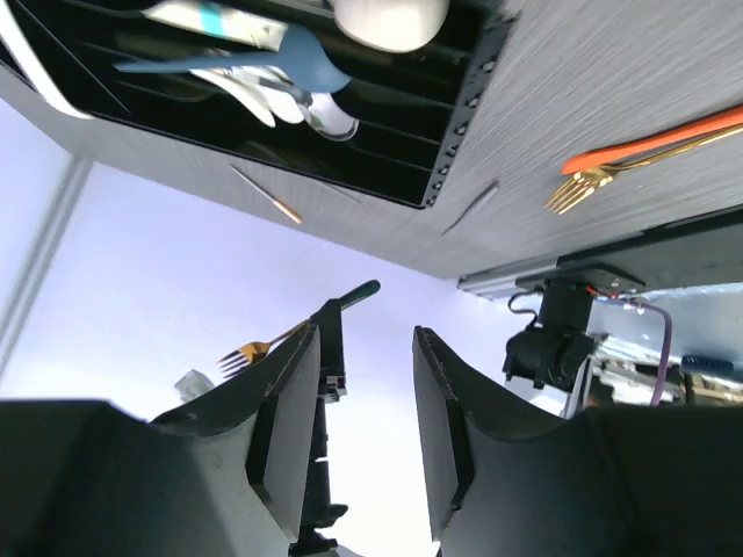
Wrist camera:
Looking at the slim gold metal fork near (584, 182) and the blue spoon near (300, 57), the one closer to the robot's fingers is the blue spoon.
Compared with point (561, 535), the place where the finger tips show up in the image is higher.
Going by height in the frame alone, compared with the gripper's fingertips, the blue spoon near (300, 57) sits higher.
